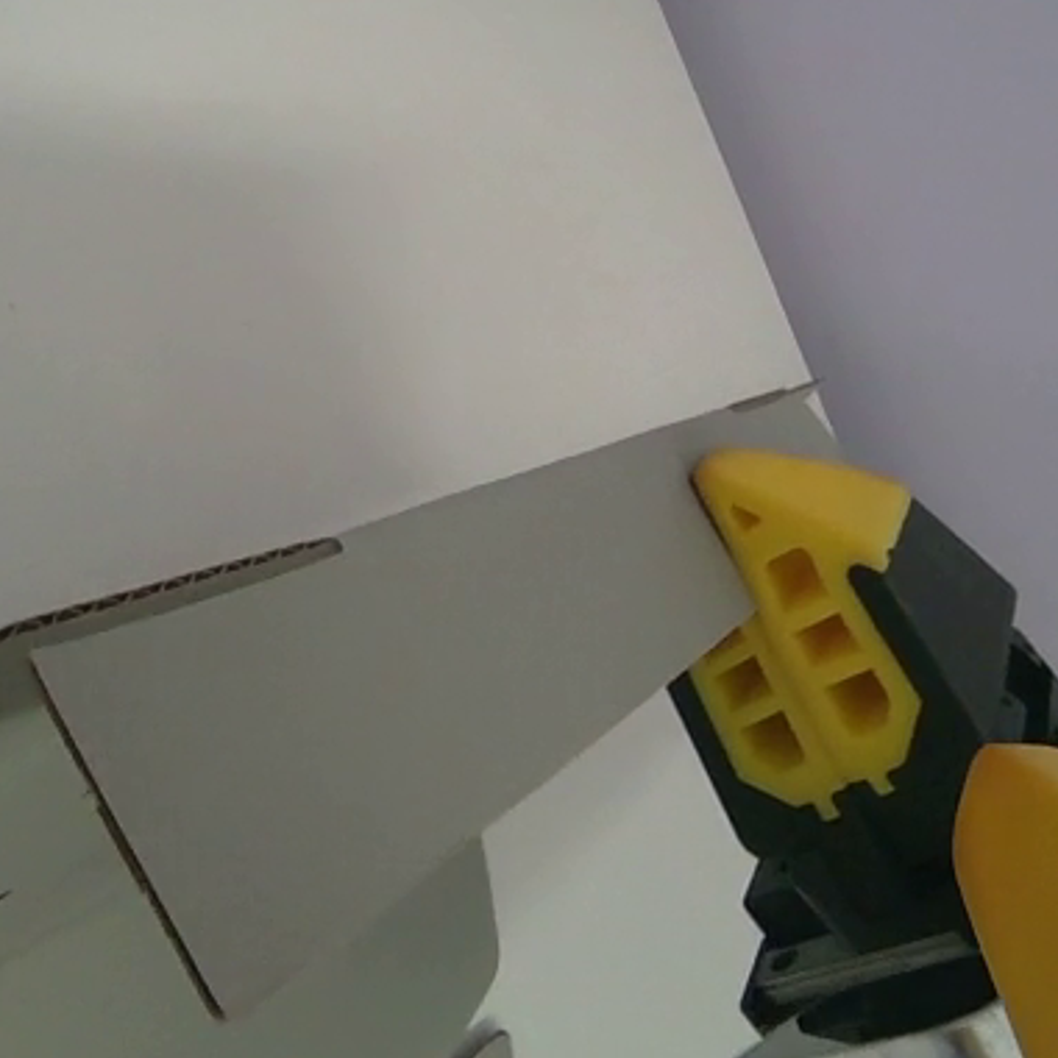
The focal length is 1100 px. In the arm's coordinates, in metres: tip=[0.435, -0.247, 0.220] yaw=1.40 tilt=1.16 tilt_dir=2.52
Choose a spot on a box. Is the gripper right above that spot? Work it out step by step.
Box: pixel (405, 711)
Going straight down, the gripper lands at: (267, 828)
Offset right in the picture ~ 0.020 m
Offset up in the picture ~ 0.015 m
Picture right, in the arm's axes = (cos(yaw), sin(yaw)) = (cos(1.40), sin(1.40)) = (0.170, 0.985)
Picture up, in the arm's axes = (-sin(yaw), cos(yaw)) = (-0.985, 0.170)
Move = offset right * picture right + offset up * picture up = 0.020 * (0.170, 0.985) + 0.015 * (-0.985, 0.170) = (-0.011, 0.022) m
Goal = tip + move = (0.435, -0.247) + (-0.011, 0.022) = (0.424, -0.225) m
Length of the move = sqrt((-0.011)**2 + 0.022**2) = 0.025 m
Lined up (within 0.02 m)? 0.025 >= 0.02, so no
